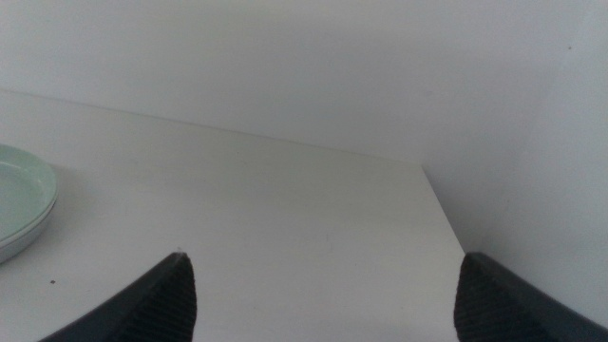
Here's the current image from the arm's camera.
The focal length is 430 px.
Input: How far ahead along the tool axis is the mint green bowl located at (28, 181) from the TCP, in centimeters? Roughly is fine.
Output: 28 cm
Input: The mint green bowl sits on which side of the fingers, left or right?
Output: left
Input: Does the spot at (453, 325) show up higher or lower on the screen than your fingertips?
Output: lower
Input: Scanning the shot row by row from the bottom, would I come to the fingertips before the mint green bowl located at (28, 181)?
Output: yes
